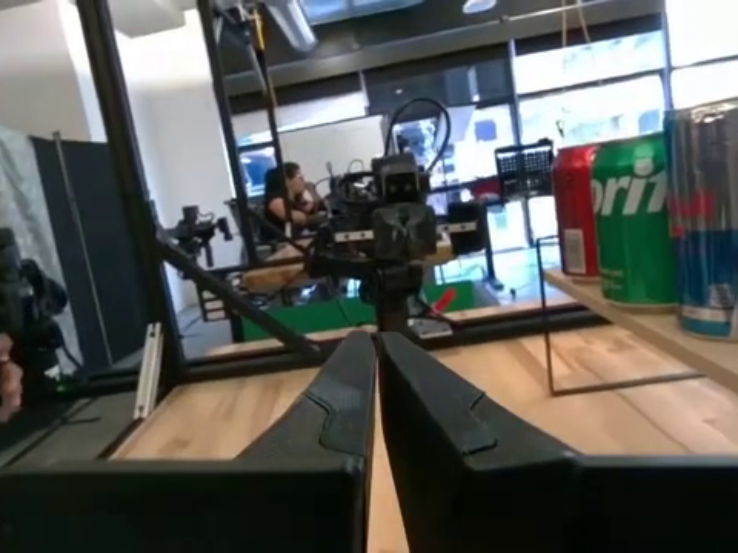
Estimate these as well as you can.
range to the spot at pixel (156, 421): 0.66 metres.
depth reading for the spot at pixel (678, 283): 0.31 metres.
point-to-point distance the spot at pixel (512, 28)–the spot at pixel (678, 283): 4.92 metres.
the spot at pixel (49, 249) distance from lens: 2.96 metres.
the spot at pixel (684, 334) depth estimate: 0.31 metres.
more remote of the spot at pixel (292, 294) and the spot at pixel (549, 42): The spot at pixel (549, 42).
